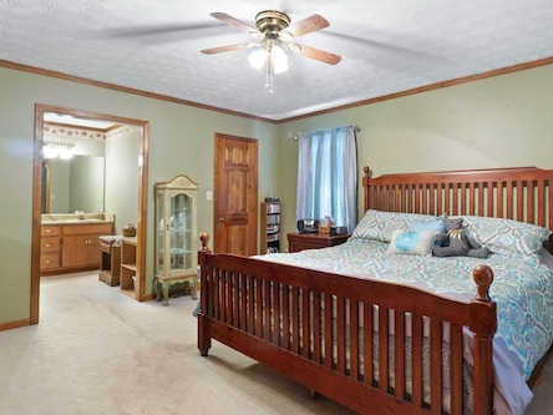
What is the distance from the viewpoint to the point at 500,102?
10.3 ft

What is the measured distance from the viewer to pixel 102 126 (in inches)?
247

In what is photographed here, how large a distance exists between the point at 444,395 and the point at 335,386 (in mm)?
566

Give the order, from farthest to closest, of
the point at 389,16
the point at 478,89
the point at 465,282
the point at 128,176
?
the point at 128,176
the point at 478,89
the point at 389,16
the point at 465,282

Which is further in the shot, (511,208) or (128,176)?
(128,176)

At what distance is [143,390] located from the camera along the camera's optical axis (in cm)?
236

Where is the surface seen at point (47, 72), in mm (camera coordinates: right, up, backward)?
(-2173, 1304, -3689)

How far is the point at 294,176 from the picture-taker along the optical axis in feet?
17.4

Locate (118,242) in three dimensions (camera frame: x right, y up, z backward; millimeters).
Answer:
(-2101, -461, -5179)

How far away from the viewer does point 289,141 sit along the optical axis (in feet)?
17.6

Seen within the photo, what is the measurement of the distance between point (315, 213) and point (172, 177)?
186cm

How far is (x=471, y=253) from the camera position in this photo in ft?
8.71

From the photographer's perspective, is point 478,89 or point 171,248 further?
point 171,248

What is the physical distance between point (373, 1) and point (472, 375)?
2.10m

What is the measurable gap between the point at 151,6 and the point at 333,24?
3.93 feet

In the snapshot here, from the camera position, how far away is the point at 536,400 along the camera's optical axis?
2.01 meters

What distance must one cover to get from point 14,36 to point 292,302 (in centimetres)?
291

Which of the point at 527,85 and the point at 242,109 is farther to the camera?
the point at 242,109

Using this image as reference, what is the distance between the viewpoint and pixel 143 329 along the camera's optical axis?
3.43 meters

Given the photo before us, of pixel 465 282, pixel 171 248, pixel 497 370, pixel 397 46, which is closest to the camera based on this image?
pixel 497 370

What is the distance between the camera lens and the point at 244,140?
5.22 metres

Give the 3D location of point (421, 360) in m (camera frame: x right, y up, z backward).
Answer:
(0.63, -0.66, -1.52)

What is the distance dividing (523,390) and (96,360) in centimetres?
273
